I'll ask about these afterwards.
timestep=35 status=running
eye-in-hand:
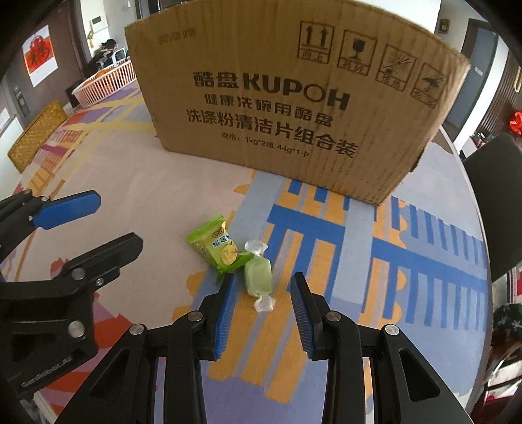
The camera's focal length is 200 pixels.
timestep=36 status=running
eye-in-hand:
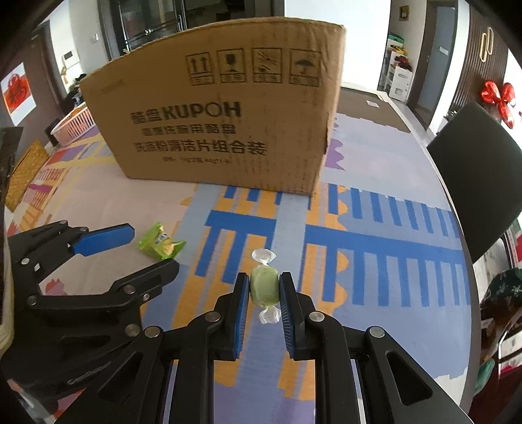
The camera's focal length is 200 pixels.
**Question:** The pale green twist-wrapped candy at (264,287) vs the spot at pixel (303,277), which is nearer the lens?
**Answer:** That would be the pale green twist-wrapped candy at (264,287).

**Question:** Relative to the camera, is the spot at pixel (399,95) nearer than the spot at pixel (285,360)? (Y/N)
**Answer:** N.

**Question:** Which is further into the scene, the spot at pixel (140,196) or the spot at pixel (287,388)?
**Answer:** It's the spot at pixel (140,196).

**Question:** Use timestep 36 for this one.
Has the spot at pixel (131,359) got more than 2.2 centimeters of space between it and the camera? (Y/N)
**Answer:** Y.

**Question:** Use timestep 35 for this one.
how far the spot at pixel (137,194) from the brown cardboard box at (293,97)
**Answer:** About 16.4 centimeters apart.

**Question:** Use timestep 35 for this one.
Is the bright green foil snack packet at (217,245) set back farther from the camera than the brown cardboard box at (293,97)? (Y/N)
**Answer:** Y.

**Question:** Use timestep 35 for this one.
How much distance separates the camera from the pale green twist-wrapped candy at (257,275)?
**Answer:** That's 12.5 centimeters.

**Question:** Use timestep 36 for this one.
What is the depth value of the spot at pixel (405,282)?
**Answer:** I'd estimate 13.6 centimeters.

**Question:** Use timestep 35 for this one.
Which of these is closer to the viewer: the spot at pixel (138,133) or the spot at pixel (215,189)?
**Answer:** the spot at pixel (215,189)

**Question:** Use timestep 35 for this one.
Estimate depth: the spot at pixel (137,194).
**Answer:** About 16.8 centimeters from the camera.

